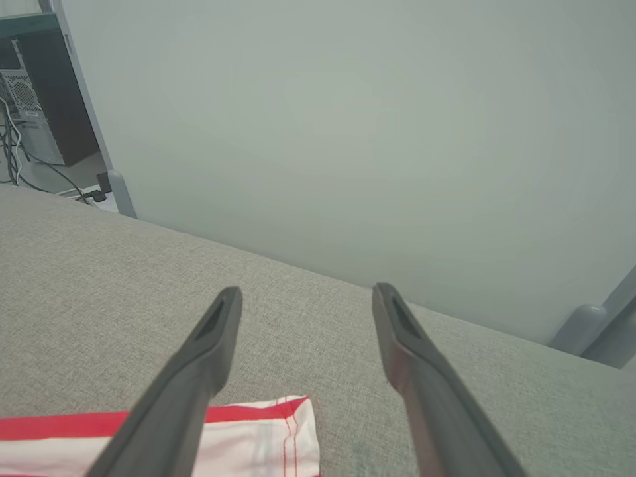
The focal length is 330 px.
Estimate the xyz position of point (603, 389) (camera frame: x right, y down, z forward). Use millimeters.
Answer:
(188, 99, 209)

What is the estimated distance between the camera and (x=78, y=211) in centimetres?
36.3

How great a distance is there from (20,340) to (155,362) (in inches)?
3.85

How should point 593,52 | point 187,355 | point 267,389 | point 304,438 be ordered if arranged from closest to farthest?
point 187,355, point 304,438, point 267,389, point 593,52

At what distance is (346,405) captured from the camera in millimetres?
181

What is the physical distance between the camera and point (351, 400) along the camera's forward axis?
18.4 centimetres

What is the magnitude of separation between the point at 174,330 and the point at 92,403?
0.204 ft

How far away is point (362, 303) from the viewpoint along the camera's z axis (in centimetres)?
26.2

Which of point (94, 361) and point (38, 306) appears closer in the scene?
point (94, 361)

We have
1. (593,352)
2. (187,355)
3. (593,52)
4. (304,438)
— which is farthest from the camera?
(593,352)

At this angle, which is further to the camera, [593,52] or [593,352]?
[593,352]

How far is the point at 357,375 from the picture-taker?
0.199 meters

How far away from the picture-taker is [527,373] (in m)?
0.215

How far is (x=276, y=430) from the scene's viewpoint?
16.5 cm

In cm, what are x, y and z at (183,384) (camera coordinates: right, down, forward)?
(-2.9, 3.2, 6.7)

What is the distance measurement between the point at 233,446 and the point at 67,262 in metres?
0.229

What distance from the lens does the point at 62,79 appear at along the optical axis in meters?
1.095

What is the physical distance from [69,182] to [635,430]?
153.1 cm

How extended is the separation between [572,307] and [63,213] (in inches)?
26.77

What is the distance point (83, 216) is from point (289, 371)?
1.006 ft

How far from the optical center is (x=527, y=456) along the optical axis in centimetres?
16.6

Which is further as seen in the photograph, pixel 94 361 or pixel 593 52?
pixel 593 52

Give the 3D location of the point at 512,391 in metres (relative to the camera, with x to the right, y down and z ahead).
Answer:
(0.121, 0.096, 0.200)
